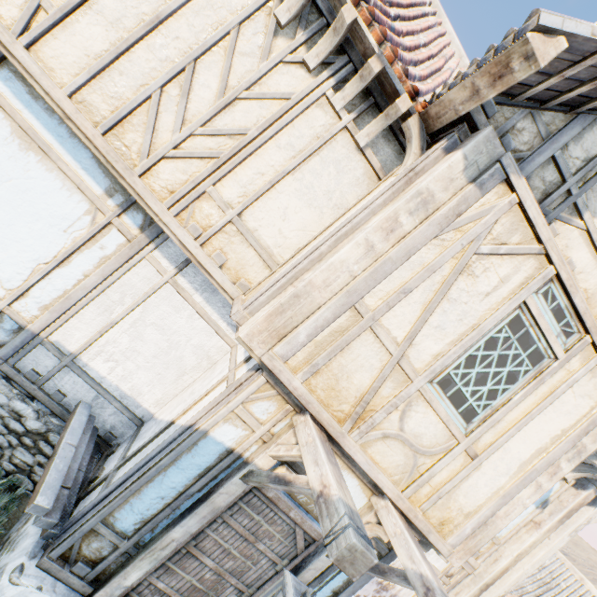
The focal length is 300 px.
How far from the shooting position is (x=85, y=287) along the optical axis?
13.0ft

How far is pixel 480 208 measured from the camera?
2863mm

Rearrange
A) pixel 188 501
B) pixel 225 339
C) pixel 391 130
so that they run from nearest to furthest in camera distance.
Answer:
1. pixel 188 501
2. pixel 391 130
3. pixel 225 339

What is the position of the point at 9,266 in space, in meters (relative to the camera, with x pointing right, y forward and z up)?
(-3.67, 3.80, 0.41)

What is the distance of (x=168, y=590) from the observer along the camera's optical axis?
10.5 ft

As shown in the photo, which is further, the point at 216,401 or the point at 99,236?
the point at 99,236

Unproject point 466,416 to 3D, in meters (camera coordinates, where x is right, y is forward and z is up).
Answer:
(1.86, 3.29, -1.30)

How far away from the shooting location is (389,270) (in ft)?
9.12

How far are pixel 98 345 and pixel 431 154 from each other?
475 cm

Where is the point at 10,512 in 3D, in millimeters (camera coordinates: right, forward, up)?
(-3668, 3805, -2729)

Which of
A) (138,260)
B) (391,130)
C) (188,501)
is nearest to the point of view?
(188,501)

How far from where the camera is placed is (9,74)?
11.3 feet

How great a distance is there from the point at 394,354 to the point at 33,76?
4.55 m

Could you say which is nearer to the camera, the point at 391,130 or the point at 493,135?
the point at 493,135

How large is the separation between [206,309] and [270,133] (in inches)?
96.6

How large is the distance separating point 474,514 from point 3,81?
7498 mm

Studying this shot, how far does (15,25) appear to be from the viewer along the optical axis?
2.90 metres

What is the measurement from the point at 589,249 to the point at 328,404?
3.47 m

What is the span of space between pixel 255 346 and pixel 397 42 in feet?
13.0

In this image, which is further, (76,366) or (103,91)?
(76,366)

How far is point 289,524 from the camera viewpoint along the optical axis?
3320 mm

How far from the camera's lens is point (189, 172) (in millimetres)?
3428

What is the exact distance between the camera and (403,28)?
4.16m
